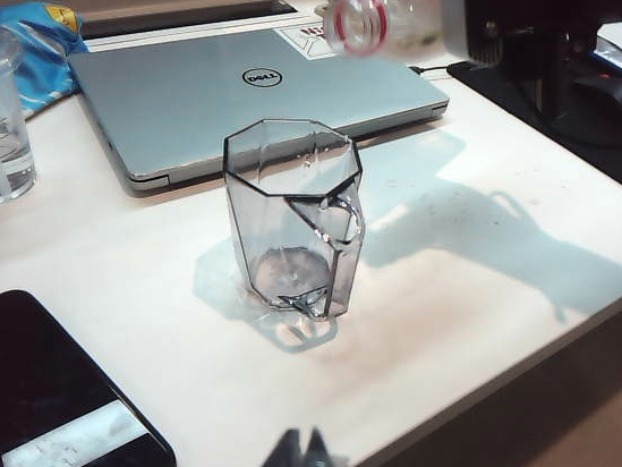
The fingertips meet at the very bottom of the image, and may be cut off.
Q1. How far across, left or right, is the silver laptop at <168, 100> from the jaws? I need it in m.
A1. Left 0.164 metres.

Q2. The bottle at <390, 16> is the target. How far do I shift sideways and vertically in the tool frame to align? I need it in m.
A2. Right 0.027 metres, up 0.051 metres.

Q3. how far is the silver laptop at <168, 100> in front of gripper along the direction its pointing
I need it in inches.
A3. 16.2 inches.

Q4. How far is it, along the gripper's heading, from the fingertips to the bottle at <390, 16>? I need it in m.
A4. 0.244 metres.

